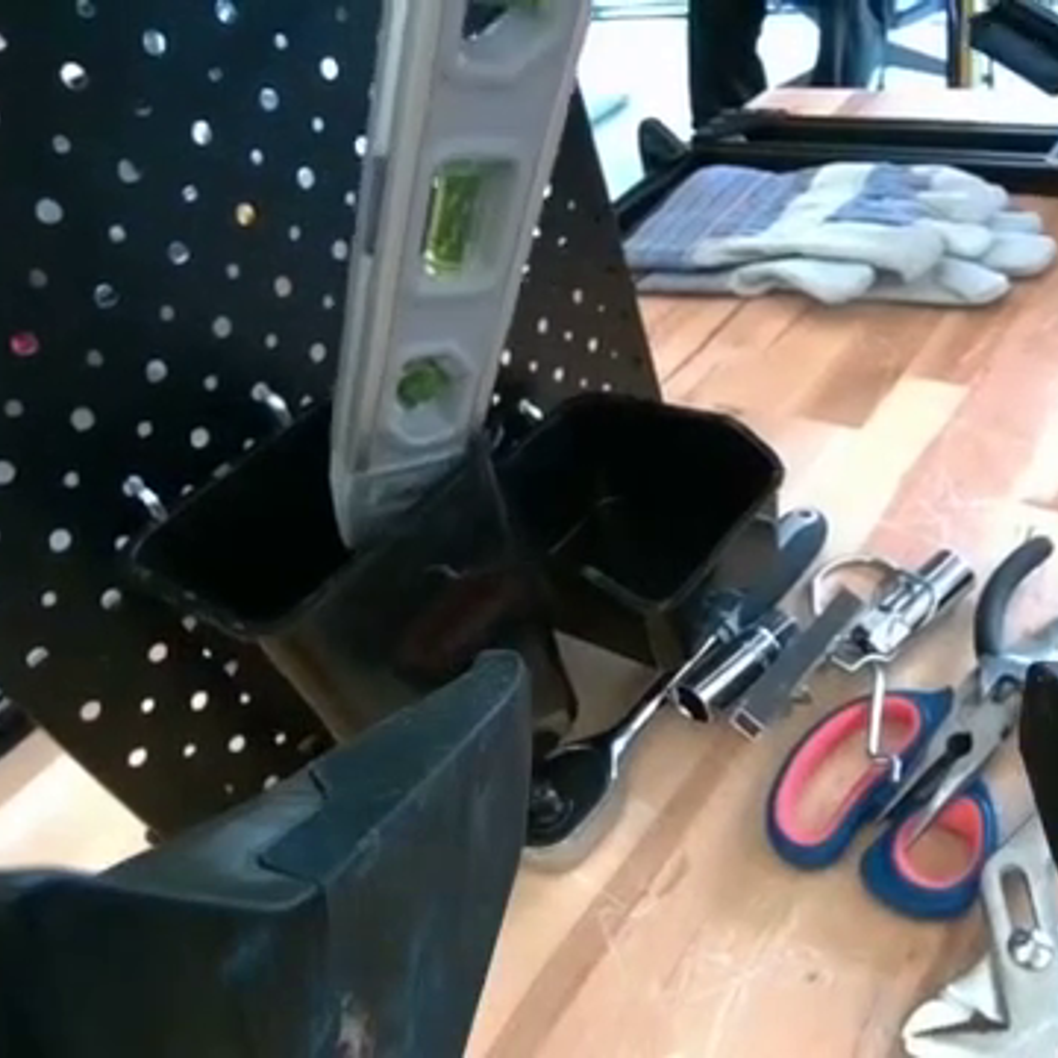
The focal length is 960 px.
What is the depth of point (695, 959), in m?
0.31
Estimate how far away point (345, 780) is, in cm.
7.4
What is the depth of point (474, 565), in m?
0.31
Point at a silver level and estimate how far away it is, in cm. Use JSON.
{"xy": [430, 295], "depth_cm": 24.3}
